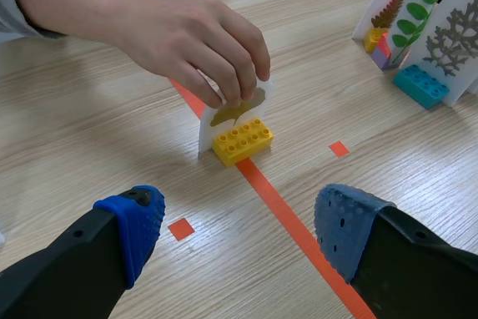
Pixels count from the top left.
In the camera's image, would moving the leaf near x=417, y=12 straight to the left head it toward the yellow brick near x=249, y=138? yes
Counting items across the picture from one side, which side, right or left, should you count from for the leaf to be counted after the white card near x=217, y=120? left
If a waterline drawn on the image rose steadily from its bottom edge, which of the leaf or the white card near x=217, y=120 would it reach last? the leaf
